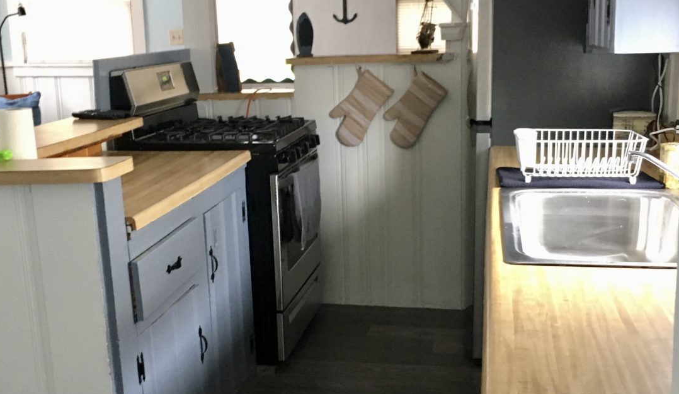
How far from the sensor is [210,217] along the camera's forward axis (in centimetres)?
275

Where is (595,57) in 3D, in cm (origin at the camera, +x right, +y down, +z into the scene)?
(101, -55, 312)

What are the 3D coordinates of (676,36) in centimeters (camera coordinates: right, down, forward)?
(95, -46, 223)

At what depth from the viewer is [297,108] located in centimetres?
402

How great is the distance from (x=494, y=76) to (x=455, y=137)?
2.35ft

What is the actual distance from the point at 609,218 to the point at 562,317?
3.20ft

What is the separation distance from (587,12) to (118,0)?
394 centimetres

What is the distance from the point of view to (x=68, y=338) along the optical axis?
6.53ft

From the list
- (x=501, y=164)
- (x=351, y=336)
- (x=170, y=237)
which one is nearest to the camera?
(x=170, y=237)

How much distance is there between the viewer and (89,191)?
190 cm

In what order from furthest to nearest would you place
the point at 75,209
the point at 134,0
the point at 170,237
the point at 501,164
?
the point at 134,0, the point at 501,164, the point at 170,237, the point at 75,209

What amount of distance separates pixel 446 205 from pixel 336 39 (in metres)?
2.18

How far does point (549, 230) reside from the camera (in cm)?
221

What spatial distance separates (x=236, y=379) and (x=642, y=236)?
160cm

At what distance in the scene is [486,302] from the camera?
1.54 m

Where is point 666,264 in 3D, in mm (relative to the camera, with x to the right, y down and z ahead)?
(704, 146, 1688)

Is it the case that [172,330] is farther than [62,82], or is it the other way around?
[62,82]

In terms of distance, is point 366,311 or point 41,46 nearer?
point 366,311

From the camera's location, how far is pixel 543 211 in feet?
7.65

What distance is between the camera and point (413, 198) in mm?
4014

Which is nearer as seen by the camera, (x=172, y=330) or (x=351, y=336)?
(x=172, y=330)

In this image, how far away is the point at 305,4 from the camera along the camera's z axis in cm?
566

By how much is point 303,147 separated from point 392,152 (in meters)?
0.59
